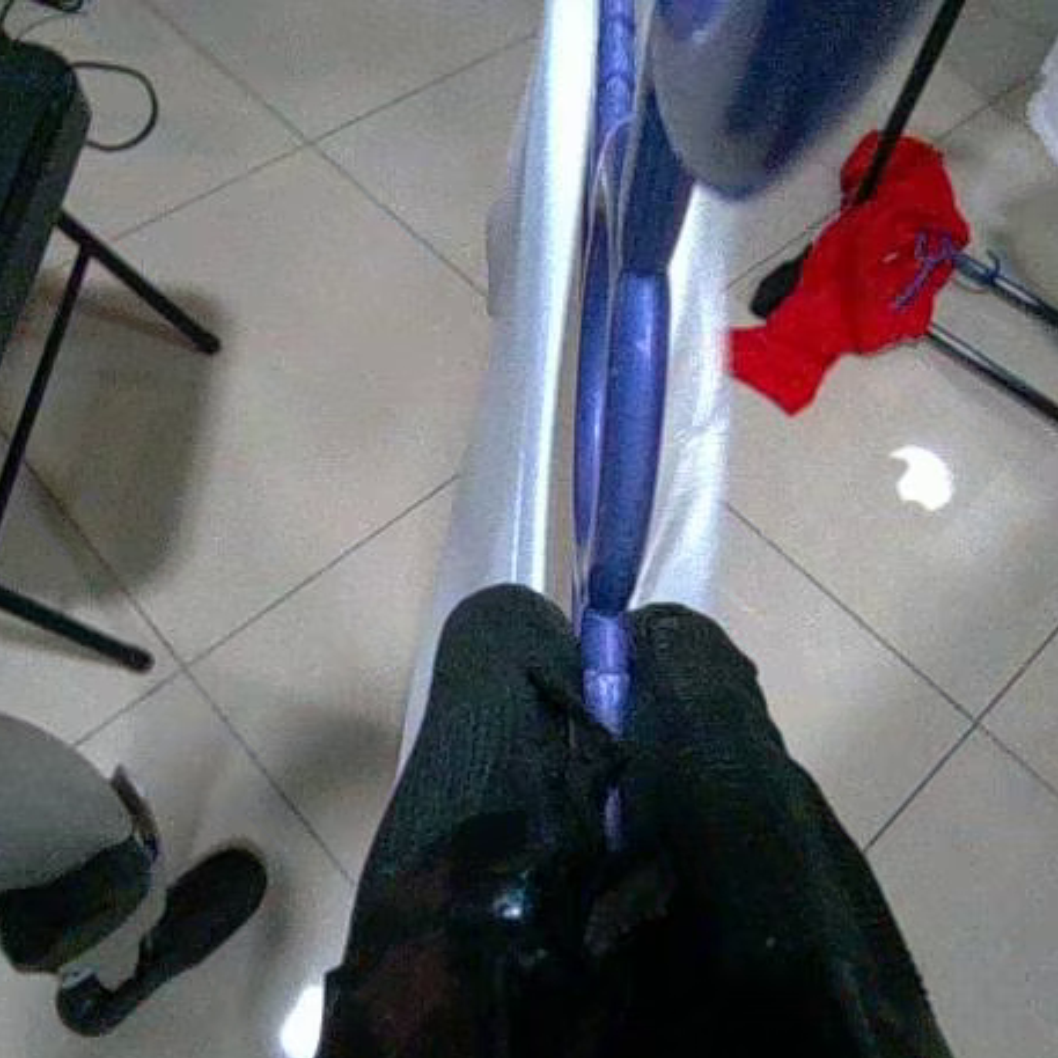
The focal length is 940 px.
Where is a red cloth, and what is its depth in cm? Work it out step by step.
Pixel: (873, 276)
Edges: (813, 248), (926, 324)
Apparent span = √((926 - 813)² + (324 - 248)²) = 136 px
Actual span ≈ 15.6 cm
Depth = focal length · actual span / apparent span = 940 · 15.6 / 136 = 107.8 cm
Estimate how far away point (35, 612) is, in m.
0.819
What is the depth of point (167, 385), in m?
1.049
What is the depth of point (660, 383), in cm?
9.6
